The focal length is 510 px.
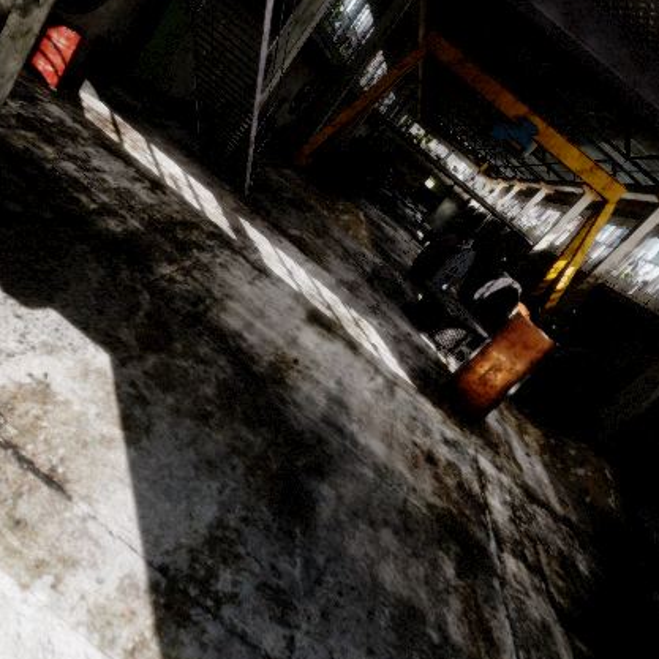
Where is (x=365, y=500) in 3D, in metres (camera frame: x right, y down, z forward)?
(0.37, 1.74, 5.32)

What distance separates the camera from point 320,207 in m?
16.3

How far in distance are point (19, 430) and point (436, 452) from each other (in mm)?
5619

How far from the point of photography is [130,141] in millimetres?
9054

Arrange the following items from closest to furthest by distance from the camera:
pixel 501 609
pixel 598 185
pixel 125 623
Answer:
pixel 125 623
pixel 501 609
pixel 598 185

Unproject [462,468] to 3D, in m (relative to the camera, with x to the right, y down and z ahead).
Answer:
(1.95, 2.03, 7.64)

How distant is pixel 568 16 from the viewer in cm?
263

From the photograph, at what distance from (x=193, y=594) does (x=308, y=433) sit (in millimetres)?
2461

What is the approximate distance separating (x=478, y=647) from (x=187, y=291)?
187 inches

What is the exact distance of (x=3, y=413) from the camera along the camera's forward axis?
3275 mm

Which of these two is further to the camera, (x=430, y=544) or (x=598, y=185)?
(x=598, y=185)

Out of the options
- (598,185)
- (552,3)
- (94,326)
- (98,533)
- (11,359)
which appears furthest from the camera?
(598,185)

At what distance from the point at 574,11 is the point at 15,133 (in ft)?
21.5

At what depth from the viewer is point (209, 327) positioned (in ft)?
19.2

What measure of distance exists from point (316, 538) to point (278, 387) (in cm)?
190

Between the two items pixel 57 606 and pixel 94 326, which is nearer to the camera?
pixel 57 606

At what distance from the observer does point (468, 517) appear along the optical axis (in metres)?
6.57

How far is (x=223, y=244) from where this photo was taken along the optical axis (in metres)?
8.19

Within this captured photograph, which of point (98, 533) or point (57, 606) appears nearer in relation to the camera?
point (57, 606)

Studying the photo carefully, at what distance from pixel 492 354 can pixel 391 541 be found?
4463 mm

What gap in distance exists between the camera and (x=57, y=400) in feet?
11.9

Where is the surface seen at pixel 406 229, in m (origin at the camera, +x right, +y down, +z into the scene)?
(4.49, -5.90, 29.44)

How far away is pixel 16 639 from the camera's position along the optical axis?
2.45 metres
